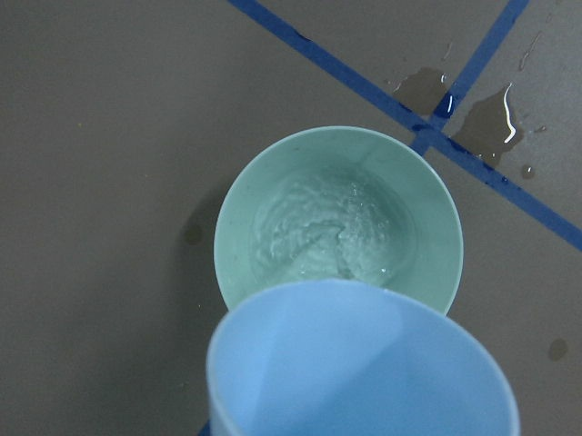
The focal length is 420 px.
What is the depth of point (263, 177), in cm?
21.9
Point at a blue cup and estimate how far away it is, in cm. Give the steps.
Pixel: (395, 345)
Endpoints: (207, 357), (492, 357)
Span in the image = 492 - 207 = 285 px
Real span ≈ 10.0 cm
Distance from the camera = focal length · real span / span in the image = 420 · 10.0 / 285 = 14.7 cm
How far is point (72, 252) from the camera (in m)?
0.26
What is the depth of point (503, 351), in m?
0.24
